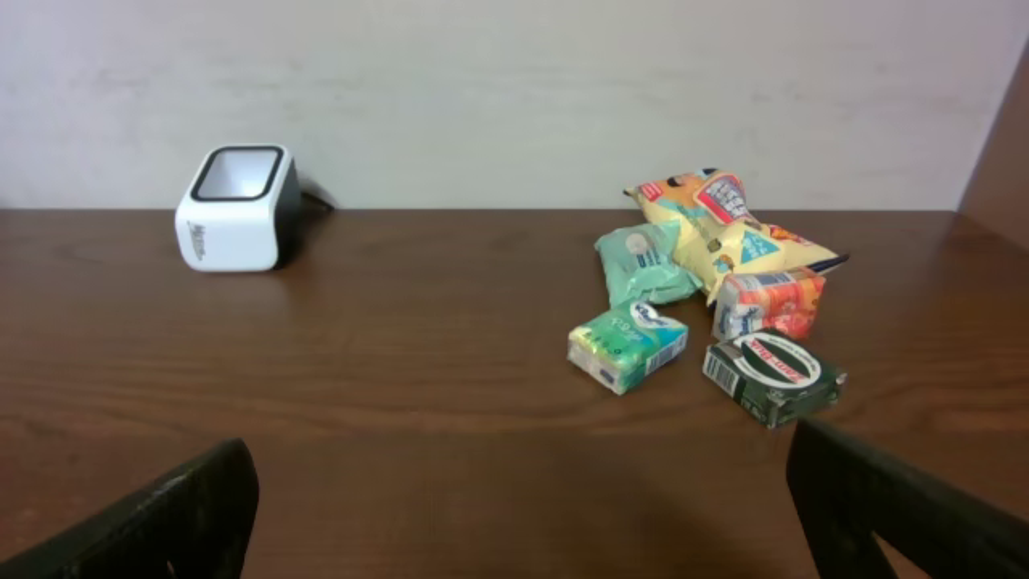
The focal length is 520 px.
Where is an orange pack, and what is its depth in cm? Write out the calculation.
Location: (769, 303)
Edge pixels: (717, 305), (816, 302)
Size in the image = sqrt((816 - 717)^2 + (305 - 302)^2) = 99 px
True size ≈ 7.0 cm
Distance = focal length * true size / size in the image = 520 * 7.0 / 99 = 36.8 cm
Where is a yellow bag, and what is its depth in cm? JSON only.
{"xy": [716, 217], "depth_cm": 47.7}
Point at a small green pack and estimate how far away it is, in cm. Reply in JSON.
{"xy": [629, 348], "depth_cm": 34.6}
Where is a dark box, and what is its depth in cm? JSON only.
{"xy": [775, 378], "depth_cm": 32.8}
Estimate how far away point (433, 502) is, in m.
0.279
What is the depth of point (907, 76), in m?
0.549
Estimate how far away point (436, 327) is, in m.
0.415
